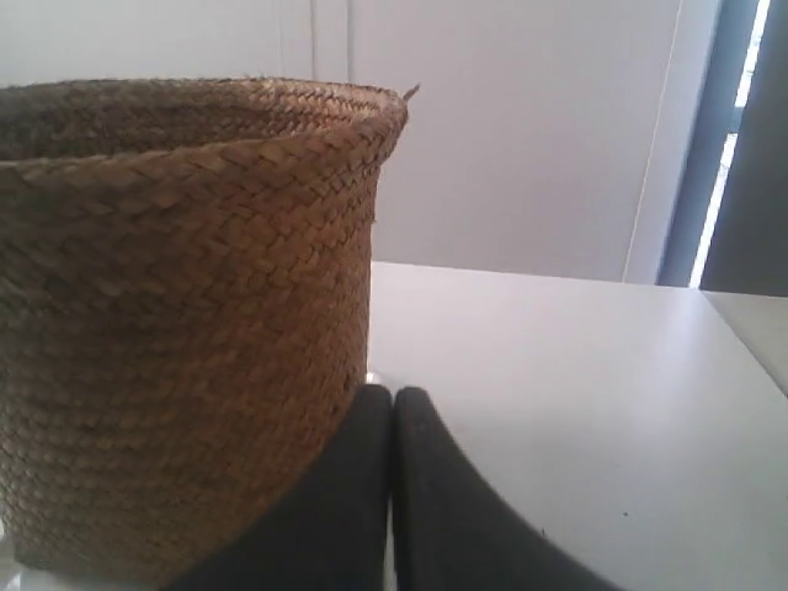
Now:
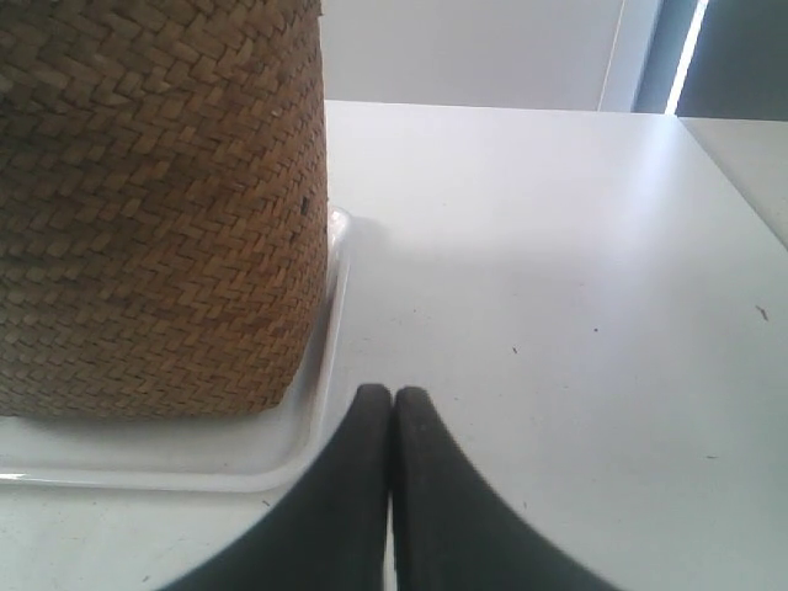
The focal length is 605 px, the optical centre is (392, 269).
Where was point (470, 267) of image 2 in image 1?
[499, 437]
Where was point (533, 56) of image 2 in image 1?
[562, 218]
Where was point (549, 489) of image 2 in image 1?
out of view
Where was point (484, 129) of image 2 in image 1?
[514, 294]
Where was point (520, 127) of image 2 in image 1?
[548, 293]
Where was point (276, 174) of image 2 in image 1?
[325, 356]
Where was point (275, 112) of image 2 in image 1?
[330, 305]
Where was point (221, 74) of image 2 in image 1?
[290, 279]
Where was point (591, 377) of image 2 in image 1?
[621, 569]
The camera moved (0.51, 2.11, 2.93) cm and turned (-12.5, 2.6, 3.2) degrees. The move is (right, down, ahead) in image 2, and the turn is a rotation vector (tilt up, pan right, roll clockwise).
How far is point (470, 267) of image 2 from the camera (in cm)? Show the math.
Same point in image 1: (499, 437)
Lens distortion: small
Without the rotation = (499, 437) rotated by (12.5, -2.6, -3.2) degrees = (473, 295)
Parallax in y = 295 − 267 = 28 px
Pixels from centre = 295 − 269 = 26 px
Depth = (focal length × move down − pixels from centre × move ahead) / parallax = (605 × 2.11 − 26 × 2.93) / 28 = (1276.55 − 76.18) / 28 = 1200.37 / 28 = 42.9 cm
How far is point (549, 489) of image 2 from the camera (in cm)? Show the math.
Same point in image 1: out of view, so can't triangulate
Depth by eye ≈ 28.7 cm
